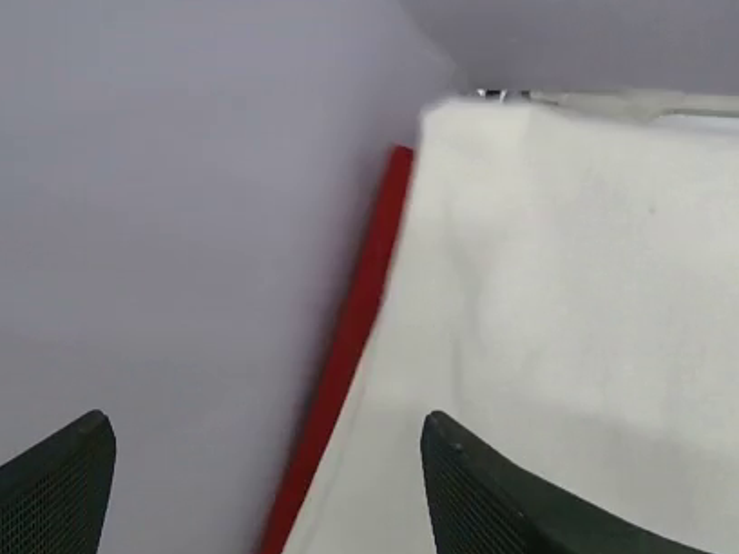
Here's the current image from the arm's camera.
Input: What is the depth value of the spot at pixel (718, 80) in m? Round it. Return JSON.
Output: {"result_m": 0.28}
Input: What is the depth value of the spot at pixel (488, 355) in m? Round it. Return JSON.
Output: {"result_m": 0.25}
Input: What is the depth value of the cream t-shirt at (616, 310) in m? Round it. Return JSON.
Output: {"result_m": 0.23}
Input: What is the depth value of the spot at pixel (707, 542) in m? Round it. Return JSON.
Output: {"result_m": 0.21}
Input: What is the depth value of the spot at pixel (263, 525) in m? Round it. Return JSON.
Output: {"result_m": 0.28}
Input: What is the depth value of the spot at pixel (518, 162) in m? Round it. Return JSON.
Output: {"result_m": 0.26}
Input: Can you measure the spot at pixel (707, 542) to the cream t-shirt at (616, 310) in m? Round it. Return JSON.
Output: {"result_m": 0.07}
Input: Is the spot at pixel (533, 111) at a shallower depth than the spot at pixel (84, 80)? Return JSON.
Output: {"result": false}
